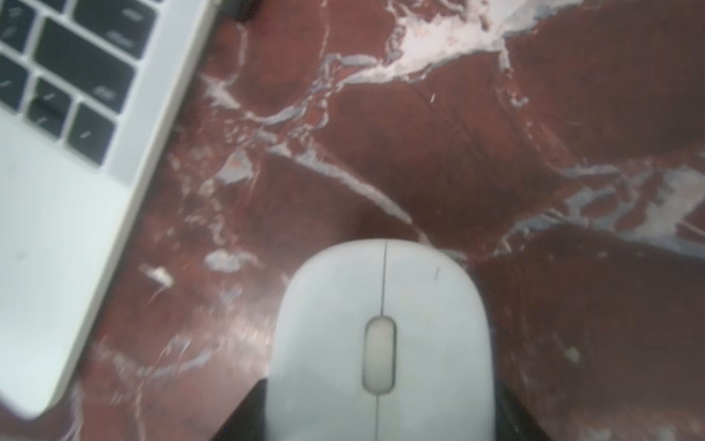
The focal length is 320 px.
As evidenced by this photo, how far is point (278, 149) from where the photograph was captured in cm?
11.2

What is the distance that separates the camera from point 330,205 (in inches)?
4.34

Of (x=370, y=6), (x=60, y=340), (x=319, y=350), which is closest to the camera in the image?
(x=319, y=350)

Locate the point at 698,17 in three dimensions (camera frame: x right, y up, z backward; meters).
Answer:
(0.097, 0.053, -0.082)

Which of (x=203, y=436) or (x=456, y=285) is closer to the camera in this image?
(x=456, y=285)

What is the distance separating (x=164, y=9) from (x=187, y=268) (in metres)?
0.081

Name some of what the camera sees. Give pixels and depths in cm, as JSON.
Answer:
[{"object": "white mouse", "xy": [379, 306], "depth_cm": 8.0}]

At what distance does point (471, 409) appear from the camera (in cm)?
7.5

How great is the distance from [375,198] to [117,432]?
136 millimetres

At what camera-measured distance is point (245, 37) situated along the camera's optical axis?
0.111m

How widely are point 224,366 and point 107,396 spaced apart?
2.12 inches

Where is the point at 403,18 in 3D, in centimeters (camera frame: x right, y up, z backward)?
(1.7, 6.0, -9.9)

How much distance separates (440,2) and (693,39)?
0.072m

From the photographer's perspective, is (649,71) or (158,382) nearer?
(649,71)

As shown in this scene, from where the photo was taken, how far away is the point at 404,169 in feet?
0.341

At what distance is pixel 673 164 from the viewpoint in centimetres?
8.6

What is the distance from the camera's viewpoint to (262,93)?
4.39 inches

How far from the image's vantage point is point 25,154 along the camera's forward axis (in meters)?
0.126
